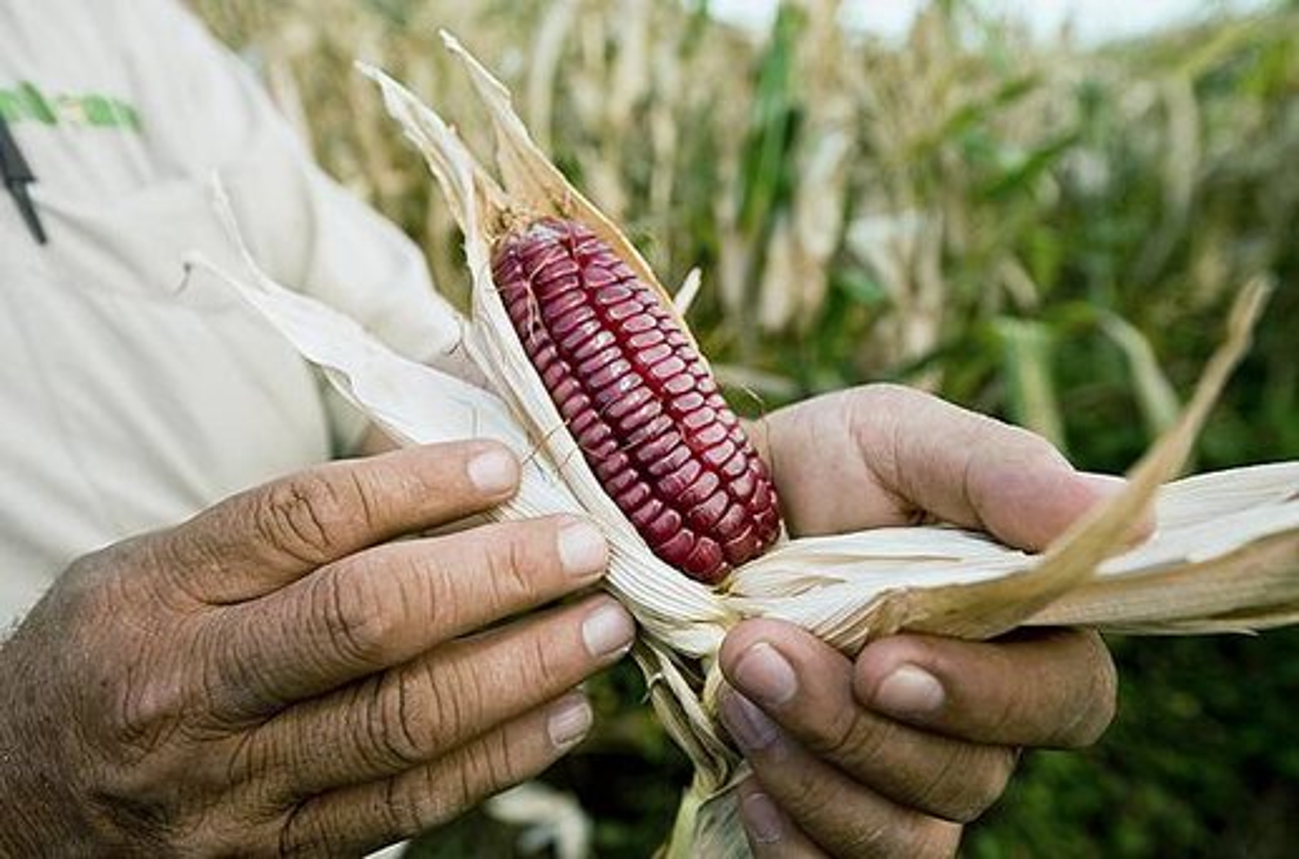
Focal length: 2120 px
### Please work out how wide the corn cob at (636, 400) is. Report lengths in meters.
0.036

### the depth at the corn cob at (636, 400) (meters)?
0.517

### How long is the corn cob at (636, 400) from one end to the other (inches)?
3.9

